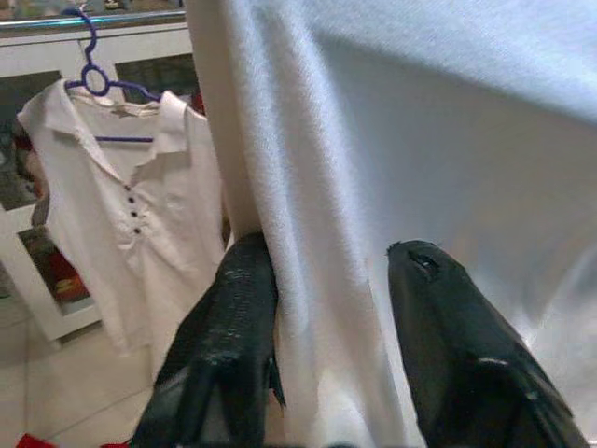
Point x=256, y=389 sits 65 millimetres from the camera.
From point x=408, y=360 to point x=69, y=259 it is 678 millimetres.
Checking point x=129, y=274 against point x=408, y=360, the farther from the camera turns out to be point x=129, y=274.
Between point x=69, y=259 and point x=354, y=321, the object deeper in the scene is point x=69, y=259.
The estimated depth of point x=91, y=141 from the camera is 525 millimetres.
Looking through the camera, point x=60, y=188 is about 563 millimetres away.
